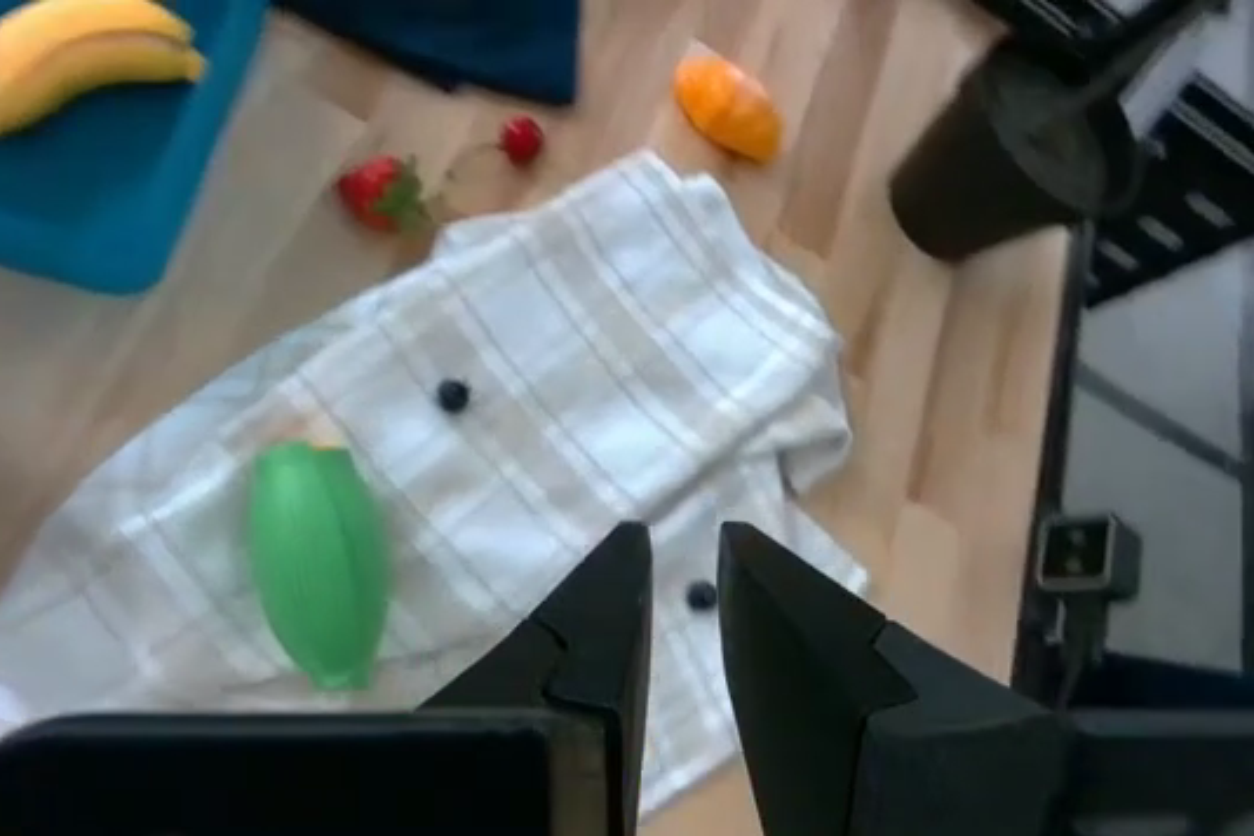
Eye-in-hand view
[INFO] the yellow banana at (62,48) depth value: 300 millimeters.
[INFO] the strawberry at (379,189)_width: 36 millimeters.
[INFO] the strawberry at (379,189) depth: 346 millimeters.
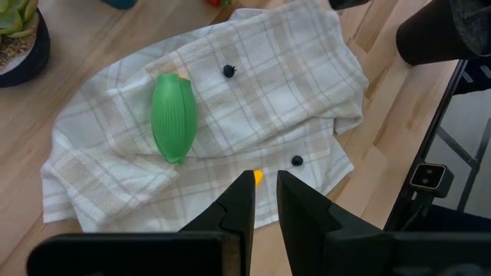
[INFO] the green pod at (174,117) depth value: 239 millimeters.
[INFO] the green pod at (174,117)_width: 44 millimeters.
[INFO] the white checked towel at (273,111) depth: 326 millimeters.
